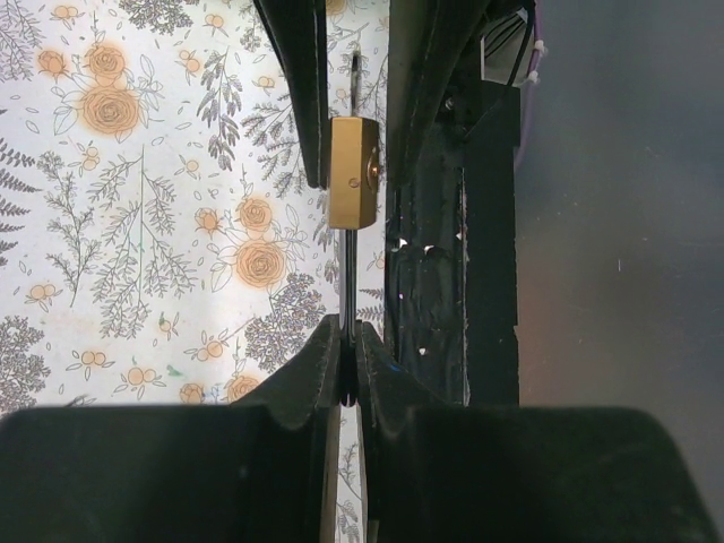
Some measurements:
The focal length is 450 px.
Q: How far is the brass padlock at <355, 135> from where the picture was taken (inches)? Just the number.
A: 4.0
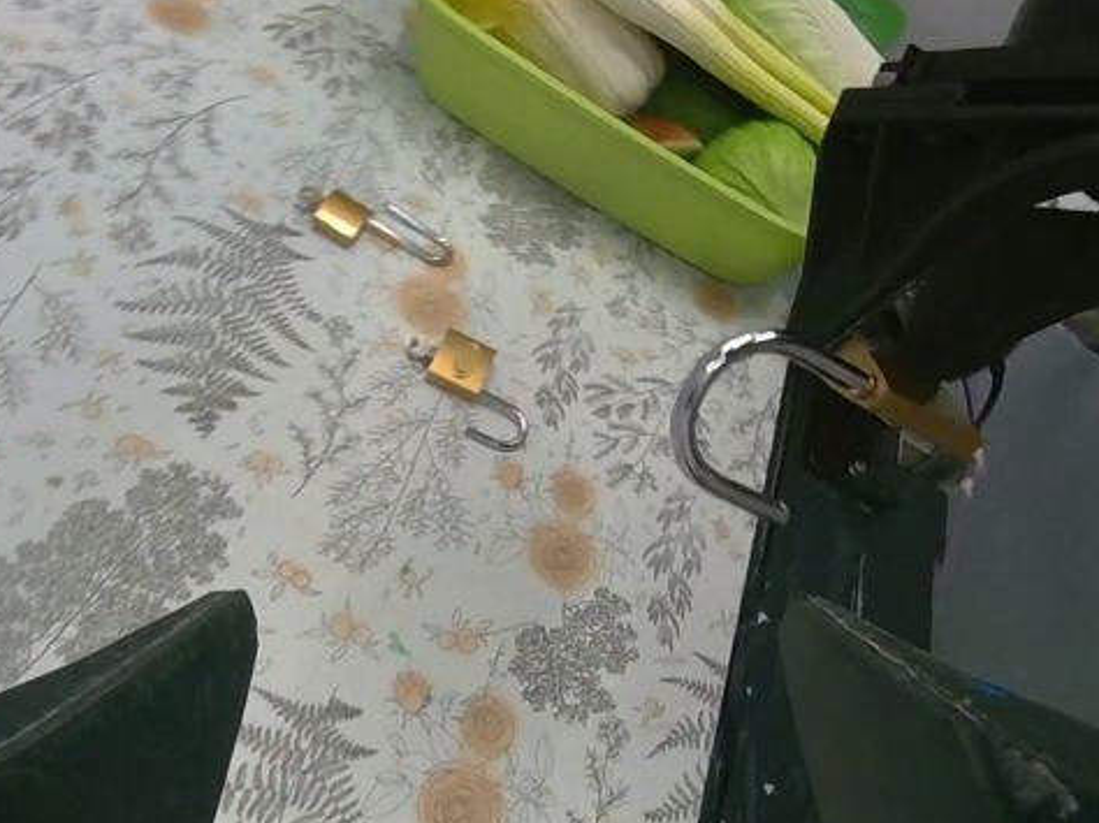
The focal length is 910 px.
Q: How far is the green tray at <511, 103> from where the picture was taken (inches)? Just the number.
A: 23.3
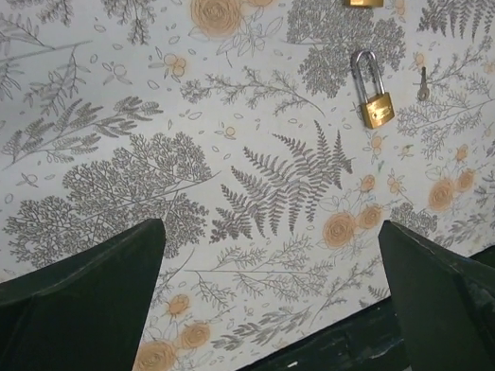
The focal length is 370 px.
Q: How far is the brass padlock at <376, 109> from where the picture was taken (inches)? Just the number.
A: 14.0
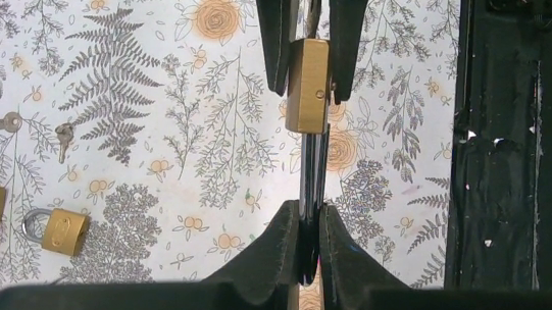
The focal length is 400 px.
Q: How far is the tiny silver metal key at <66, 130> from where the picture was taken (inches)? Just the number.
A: 14.7
